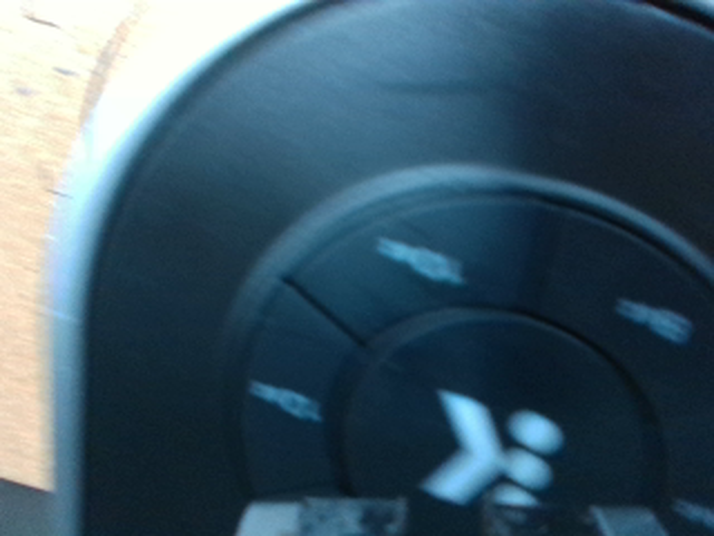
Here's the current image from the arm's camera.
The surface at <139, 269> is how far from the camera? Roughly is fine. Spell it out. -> nine centimetres
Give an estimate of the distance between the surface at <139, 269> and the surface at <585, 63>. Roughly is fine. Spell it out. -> six centimetres
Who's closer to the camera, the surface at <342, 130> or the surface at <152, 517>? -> the surface at <342, 130>
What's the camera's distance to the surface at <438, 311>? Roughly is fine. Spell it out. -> eight centimetres
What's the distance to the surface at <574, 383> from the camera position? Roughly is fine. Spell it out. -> eight centimetres
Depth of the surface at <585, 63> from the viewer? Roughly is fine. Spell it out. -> seven centimetres
